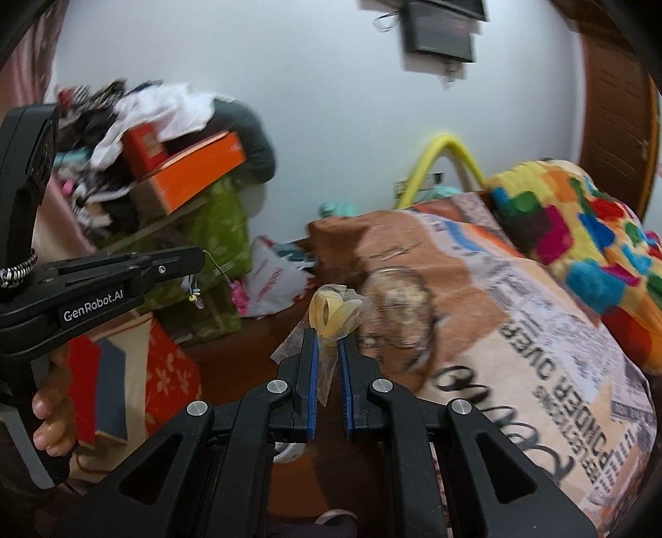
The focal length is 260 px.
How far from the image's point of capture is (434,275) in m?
0.406

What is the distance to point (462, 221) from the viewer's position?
0.603 m

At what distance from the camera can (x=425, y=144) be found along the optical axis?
111.5 centimetres

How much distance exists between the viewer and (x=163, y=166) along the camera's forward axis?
0.419 meters

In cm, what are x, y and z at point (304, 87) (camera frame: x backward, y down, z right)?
(-82.9, -75.4, -7.8)

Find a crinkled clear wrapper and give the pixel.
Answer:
[333,315]

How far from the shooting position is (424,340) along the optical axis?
351 mm

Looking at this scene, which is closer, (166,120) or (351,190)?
(166,120)

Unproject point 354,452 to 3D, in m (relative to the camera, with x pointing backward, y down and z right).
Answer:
(-0.606, 0.515, 0.091)

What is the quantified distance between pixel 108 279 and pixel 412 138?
1.323m

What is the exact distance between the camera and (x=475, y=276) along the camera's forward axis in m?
0.408

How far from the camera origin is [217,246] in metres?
0.654

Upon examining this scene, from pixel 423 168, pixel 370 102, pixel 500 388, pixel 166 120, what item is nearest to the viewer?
pixel 500 388

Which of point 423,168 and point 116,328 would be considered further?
point 423,168

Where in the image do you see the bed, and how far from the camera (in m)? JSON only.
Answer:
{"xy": [517, 315], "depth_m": 0.331}

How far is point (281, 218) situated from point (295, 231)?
104 millimetres

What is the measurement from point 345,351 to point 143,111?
706 millimetres

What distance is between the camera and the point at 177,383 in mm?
636

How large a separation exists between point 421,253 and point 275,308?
28.48 inches
